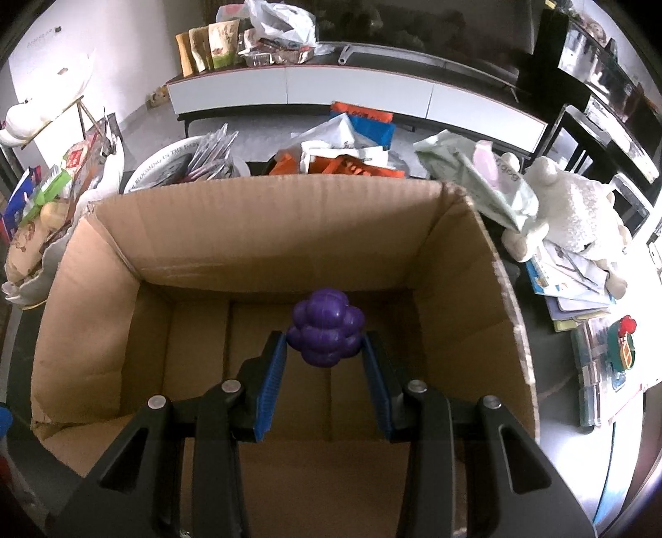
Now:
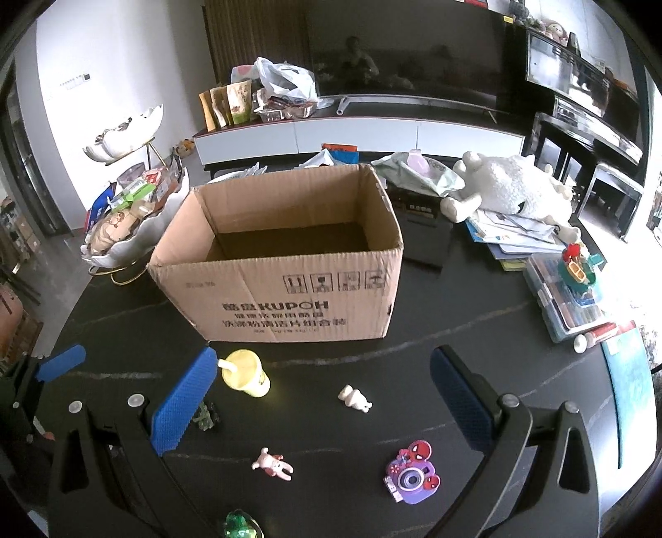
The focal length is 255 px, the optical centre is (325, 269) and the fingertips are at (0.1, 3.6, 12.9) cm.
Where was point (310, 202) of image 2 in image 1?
[315, 251]
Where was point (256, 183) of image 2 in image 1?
[195, 203]
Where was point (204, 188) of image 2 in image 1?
[102, 206]
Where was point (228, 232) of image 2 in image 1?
[161, 284]
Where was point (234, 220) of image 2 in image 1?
[164, 268]
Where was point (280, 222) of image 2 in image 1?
[252, 280]
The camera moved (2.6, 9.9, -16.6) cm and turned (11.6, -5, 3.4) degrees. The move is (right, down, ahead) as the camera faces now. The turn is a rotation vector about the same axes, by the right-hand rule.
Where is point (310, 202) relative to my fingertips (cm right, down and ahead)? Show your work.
In image 1: (315, 251)
Lens distortion: small
Corrected for the turn = (315, 251) rotated by (-11.6, 5, -3.4) degrees = (338, 303)
Disparity in y = 303 - 202 = 101 px
Pixels from centre = 303 - 269 = 34 px
Depth = (focal length × move down - pixels from centre × move ahead) / disparity = (255 × 9.9 - 34 × (-16.6)) / 101 = (2524.5 - (-564.4)) / 101 = 3088.9 / 101 = 30.6 cm
Right of the camera ≈ -1.8 cm
Down from the camera ≈ -8.2 cm
From the fingertips = (right, down, depth) - fingertips = (-1.8, -8.2, 30.6) - (0.1, 3.6, 12.9) = (-1.9, -11.8, 17.7) cm
Is that point where the fingertips would close? no
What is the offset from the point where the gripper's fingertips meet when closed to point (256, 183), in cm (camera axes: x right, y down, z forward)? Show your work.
In image 1: (195, 203)
Lens distortion: noticeable, but triangulation still works here
Corrected for the turn = (195, 203) rotated by (-11.6, 5, -3.4) degrees = (223, 264)
Disparity in y = 264 - 183 = 81 px
Pixels from centre = 264 - 269 = -5 px
Depth = (focal length × move down - pixels from centre × move ahead) / disparity = (255 × 9.9 - (-5) × (-16.6)) / 81 = (2524.5 - 83) / 81 = 2441.5 / 81 = 30.1 cm
Right of the camera ≈ -8.6 cm
Down from the camera ≈ -10.9 cm
From the fingertips = (right, down, depth) - fingertips = (-8.6, -10.9, 30.1) - (0.1, 3.6, 12.9) = (-8.7, -14.5, 17.2) cm
Is that point where the fingertips would close? no
